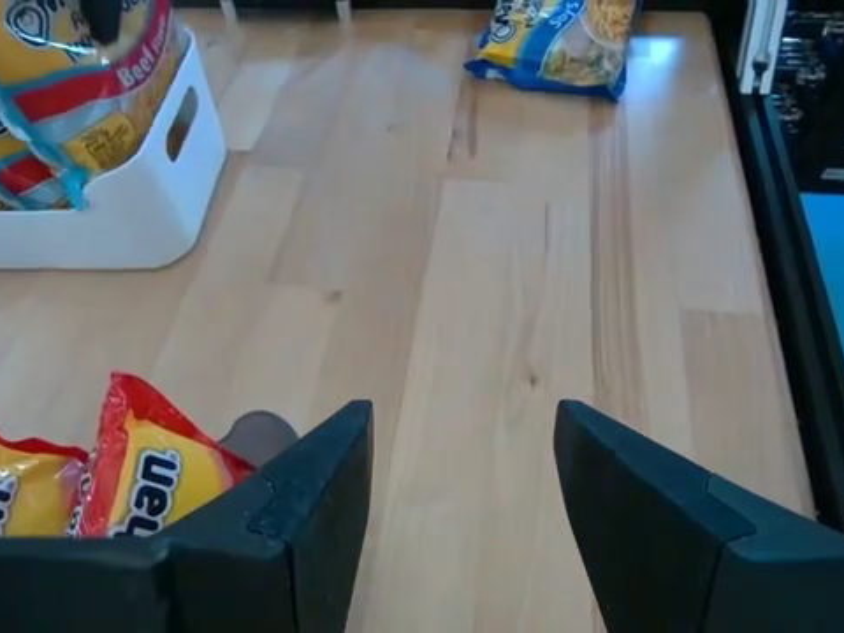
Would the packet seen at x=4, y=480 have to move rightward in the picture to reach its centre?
yes

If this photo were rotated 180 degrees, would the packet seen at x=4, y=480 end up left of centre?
no

